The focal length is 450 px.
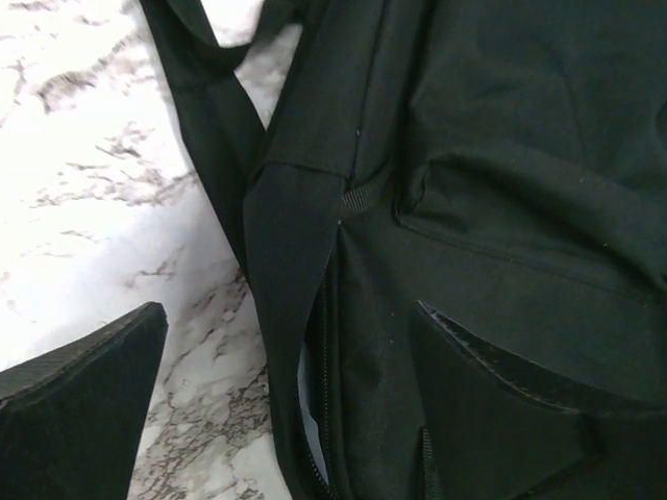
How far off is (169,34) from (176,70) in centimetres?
1.8

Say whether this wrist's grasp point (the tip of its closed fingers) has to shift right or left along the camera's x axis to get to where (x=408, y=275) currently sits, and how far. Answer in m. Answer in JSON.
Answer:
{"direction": "right", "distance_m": 0.051}

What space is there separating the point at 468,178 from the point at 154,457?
20.7 cm

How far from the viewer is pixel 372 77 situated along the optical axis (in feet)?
0.64

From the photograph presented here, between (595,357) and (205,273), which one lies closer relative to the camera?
(205,273)

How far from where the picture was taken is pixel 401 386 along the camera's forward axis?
0.21 meters

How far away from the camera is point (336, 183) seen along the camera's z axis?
18.3 centimetres

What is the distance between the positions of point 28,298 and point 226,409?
0.11 m

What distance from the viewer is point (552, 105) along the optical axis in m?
0.24

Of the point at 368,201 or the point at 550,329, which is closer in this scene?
the point at 368,201

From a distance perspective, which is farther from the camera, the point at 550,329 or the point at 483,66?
the point at 550,329

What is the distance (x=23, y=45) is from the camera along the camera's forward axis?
199 millimetres

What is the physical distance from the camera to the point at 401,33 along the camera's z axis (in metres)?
0.20

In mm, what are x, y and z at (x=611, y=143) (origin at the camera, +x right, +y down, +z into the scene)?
(152, -59, 255)

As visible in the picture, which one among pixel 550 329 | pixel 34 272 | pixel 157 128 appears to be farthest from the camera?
pixel 550 329

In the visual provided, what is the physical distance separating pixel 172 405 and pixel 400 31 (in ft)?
0.68

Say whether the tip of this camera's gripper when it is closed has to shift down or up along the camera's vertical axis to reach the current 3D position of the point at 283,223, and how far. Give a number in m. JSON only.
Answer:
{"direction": "up", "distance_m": 0.031}

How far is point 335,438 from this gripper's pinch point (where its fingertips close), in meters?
0.08

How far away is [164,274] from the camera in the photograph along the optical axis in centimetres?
22.2

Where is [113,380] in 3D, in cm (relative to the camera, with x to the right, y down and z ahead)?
(-5.3, 3.1, 10.4)

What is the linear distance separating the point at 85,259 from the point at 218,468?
0.12 metres

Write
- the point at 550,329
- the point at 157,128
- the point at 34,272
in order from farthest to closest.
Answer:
the point at 550,329
the point at 157,128
the point at 34,272

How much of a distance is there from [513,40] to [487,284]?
0.406 ft

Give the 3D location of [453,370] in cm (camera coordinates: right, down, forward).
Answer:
(2.8, 2.8, 10.7)

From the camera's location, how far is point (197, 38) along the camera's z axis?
22.0cm

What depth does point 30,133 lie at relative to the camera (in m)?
0.20

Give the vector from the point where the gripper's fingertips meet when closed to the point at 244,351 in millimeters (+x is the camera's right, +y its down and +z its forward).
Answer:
(-32, 34, 91)
